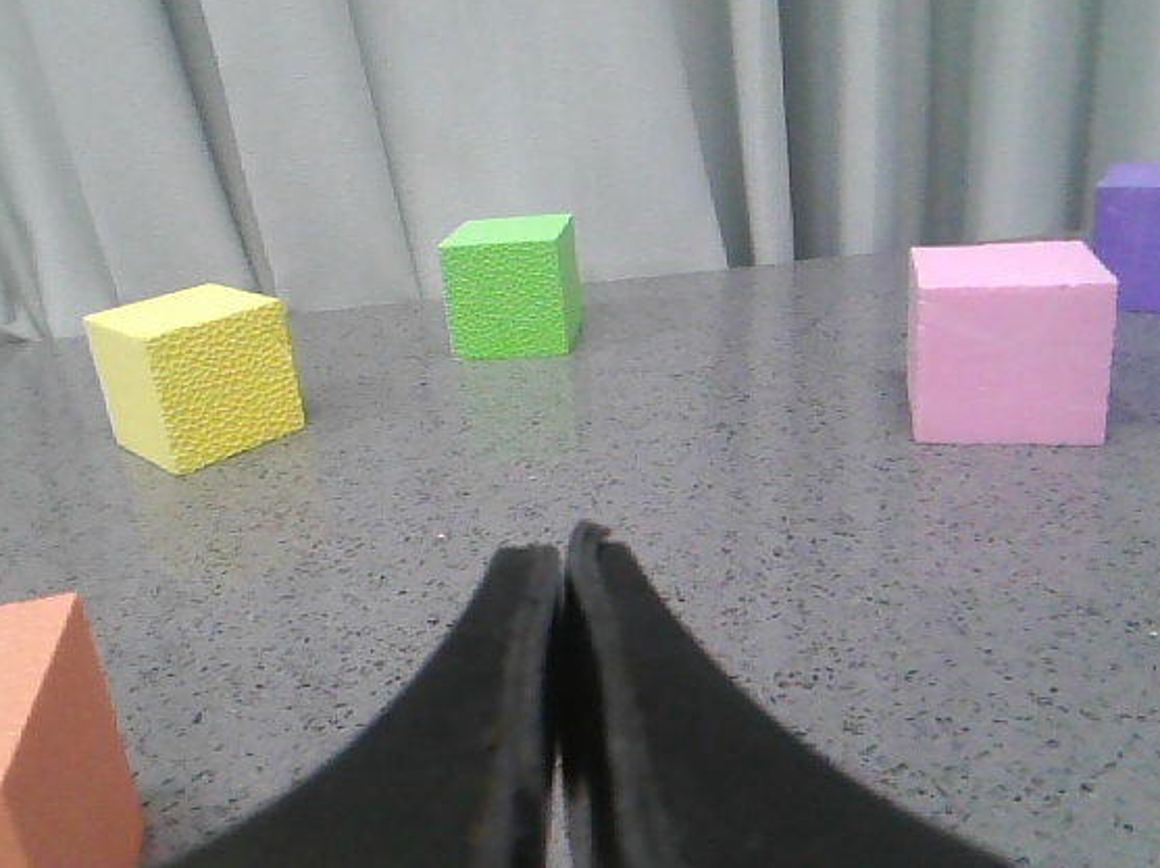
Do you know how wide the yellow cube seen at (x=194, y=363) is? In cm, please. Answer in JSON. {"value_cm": 8.2}
